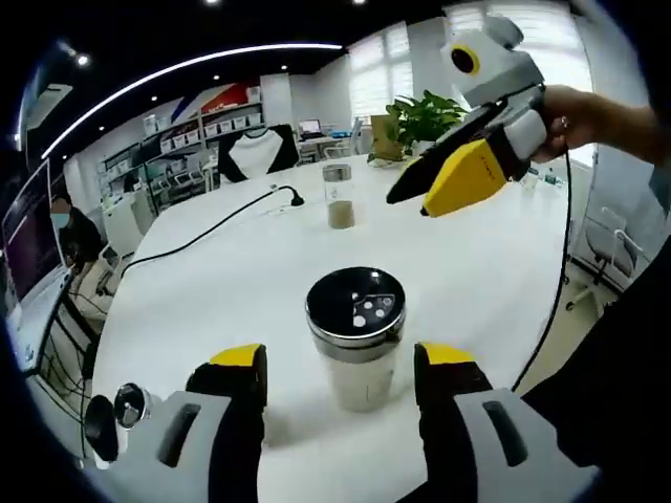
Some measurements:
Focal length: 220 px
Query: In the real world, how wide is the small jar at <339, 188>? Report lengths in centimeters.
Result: 5.4 centimeters
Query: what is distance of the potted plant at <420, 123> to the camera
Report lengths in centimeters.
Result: 78.6 centimeters
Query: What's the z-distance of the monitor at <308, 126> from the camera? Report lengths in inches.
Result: 119.2 inches
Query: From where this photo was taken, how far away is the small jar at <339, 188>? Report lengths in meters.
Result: 0.409 meters
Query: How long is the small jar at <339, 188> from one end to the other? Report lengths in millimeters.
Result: 131 millimeters
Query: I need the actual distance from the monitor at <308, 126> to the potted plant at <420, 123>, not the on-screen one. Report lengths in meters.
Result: 2.771 meters
